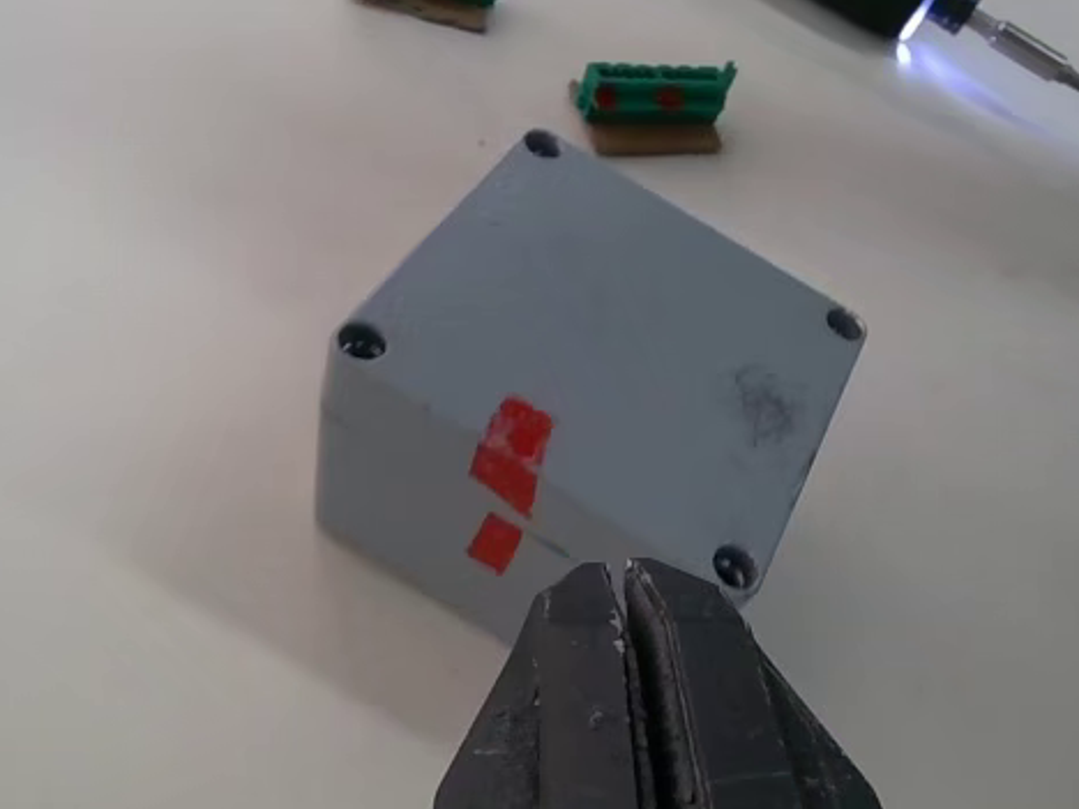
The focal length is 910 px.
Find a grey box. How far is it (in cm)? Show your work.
Position in the image: (575, 337)
Endpoints: (375, 293), (778, 535)
Apparent size = √((778 − 375)² + (535 − 293)²) = 470 px
Actual size ≈ 7.6 cm
Distance from the camera = focal length × actual size ÷ apparent size = 910 × 7.6 ÷ 470 = 14.7 cm
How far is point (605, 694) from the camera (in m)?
0.070
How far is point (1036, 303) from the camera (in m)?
0.286
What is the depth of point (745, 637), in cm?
7.7
